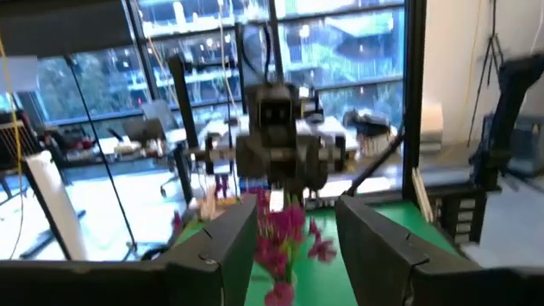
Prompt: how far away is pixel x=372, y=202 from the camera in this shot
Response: 0.88 metres.

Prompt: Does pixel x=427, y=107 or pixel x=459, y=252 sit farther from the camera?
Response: Pixel x=427, y=107.

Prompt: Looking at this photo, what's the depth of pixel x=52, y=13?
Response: 2.87 metres.

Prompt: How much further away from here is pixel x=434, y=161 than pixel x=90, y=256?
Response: 0.70 metres.

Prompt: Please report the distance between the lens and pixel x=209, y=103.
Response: 3.36 metres.

